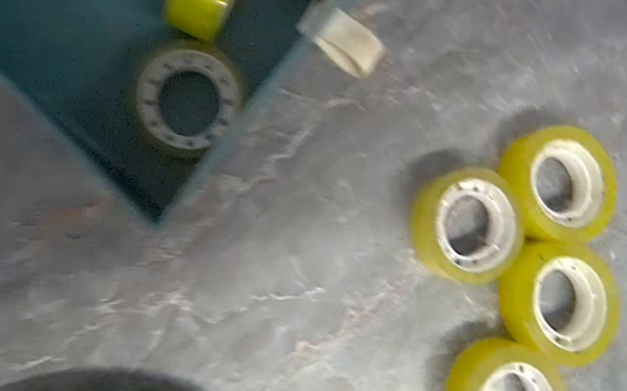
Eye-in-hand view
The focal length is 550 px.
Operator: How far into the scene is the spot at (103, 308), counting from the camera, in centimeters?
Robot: ~21 centimeters.
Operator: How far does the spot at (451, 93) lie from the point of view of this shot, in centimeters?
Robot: ~25 centimeters.
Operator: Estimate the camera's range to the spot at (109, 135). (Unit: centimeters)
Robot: ~21 centimeters.
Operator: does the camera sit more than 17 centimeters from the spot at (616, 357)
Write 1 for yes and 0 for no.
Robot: 1
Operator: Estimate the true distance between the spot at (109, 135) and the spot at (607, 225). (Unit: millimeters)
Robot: ~227 millimeters.
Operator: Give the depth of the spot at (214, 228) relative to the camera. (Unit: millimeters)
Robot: ~224 millimeters.
